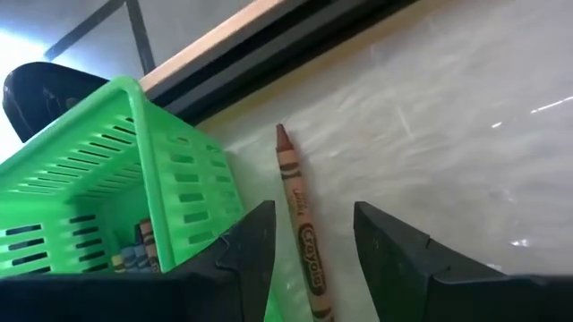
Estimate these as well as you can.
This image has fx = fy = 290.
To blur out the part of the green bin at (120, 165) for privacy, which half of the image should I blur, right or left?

Left

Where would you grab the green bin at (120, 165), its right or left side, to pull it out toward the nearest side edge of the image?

Left

